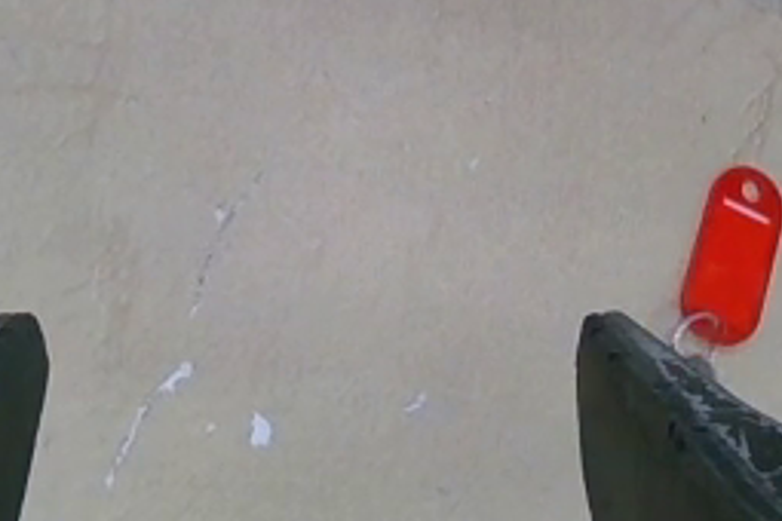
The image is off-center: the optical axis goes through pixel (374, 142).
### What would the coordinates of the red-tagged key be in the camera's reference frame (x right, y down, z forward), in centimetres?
[9.3, 2.7, 30.7]

